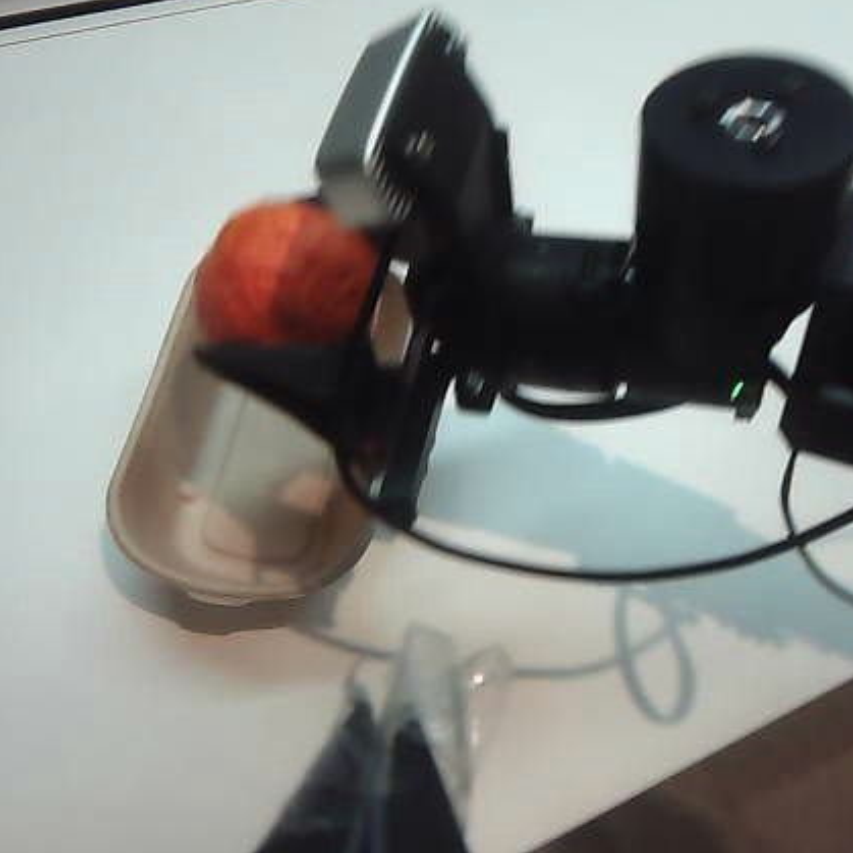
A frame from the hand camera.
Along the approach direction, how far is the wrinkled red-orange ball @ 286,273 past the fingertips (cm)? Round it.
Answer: 24 cm
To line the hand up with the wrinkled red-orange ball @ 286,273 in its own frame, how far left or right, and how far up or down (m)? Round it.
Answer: 0.06 m left and 0.05 m down
